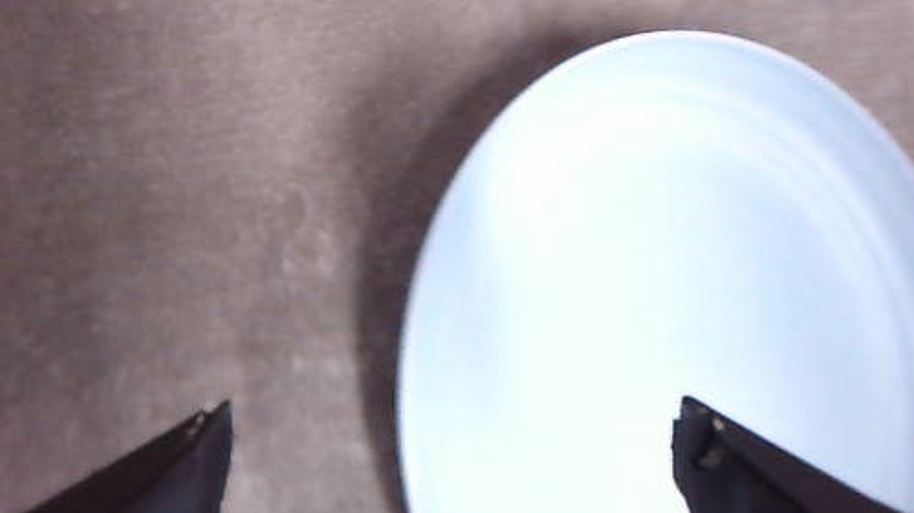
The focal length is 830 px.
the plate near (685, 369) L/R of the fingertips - Right.
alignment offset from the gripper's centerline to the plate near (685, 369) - Right: 67 mm, then down: 41 mm.
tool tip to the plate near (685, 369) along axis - 98 mm.
